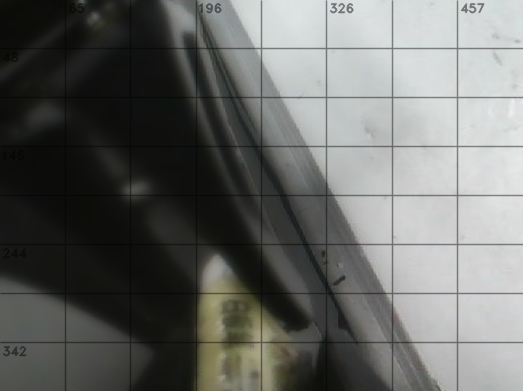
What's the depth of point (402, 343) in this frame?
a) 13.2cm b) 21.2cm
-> b
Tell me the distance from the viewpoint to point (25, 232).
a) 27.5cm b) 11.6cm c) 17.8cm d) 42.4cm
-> b
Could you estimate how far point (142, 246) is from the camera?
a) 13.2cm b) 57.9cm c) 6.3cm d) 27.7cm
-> a
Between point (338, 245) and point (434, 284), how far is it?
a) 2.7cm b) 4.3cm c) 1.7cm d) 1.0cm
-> b
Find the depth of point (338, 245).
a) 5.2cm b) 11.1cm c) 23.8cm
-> c
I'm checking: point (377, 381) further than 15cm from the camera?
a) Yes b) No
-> b
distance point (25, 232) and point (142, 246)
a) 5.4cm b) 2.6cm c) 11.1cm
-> b
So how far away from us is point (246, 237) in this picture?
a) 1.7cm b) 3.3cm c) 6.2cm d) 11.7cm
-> d
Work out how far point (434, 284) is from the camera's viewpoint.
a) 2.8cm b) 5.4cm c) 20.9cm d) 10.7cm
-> c
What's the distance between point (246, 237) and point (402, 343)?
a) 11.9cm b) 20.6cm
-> a
